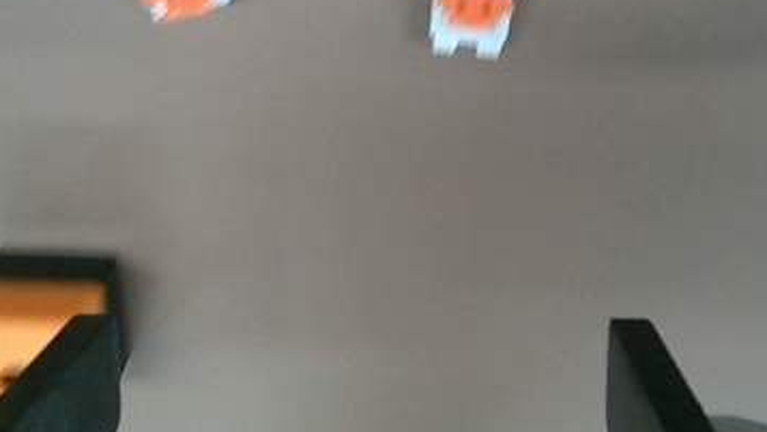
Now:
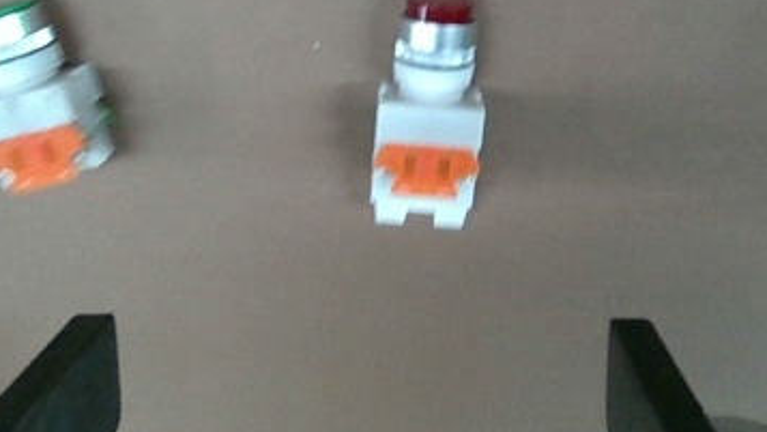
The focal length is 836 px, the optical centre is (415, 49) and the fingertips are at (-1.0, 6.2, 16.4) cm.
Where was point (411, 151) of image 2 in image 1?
out of view
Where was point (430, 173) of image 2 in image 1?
[476, 12]
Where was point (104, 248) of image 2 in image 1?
[225, 69]
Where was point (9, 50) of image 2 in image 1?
out of view
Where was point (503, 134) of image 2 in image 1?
out of view
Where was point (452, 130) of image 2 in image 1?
out of view
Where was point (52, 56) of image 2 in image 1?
out of view
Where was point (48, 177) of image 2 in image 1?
[189, 10]
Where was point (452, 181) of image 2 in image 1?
[492, 19]
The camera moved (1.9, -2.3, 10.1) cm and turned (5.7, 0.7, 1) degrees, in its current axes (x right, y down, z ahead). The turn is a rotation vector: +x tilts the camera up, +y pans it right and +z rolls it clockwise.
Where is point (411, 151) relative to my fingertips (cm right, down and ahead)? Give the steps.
In image 1: out of view, so can't triangulate
Estimated depth ≈ 28.8 cm
Right of the camera = (x - centre x) · depth / focal length = (411 - 415) · 28.8 / 836 = -0.1 cm
Down from the camera = (y - centre y) · depth / focal length = (151 - 49) · 28.8 / 836 = 3.5 cm
Offset = (right, down, depth) - fingertips = (-0.1, 3.5, 28.8) - (-1.0, 6.2, 16.4) = (0.9, -2.7, 12.4) cm
Would closing now pinch that exact spot? no
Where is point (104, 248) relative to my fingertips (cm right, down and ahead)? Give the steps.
In image 1: (225, 69)
Lens distortion: small
Without the rotation = (225, 69) rotated by (-5.7, -0.7, -1) degrees = (214, 156)
Disparity in x = 214 - 104 = 110 px
Pixels from centre = 214 - 415 = -201 px
Depth = (focal length · move right - pixels from centre · move ahead) / disparity = (836 · 1.9 - (-201) · 10.1) / 110 = (1588.4 - (-2030.1)) / 110 = 3618.5 / 110 = 32.9 cm
Right of the camera = (x - centre x) · depth / focal length = (104 - 415) · 32.9 / 836 = -12.2 cm
Down from the camera = (y - centre y) · depth / focal length = (248 - 49) · 32.9 / 836 = 7.8 cm
Offset = (right, down, depth) - fingertips = (-12.2, 7.8, 32.9) - (-1.0, 6.2, 16.4) = (-11.2, 1.6, 16.5) cm
Would closing now pinch that exact spot? no
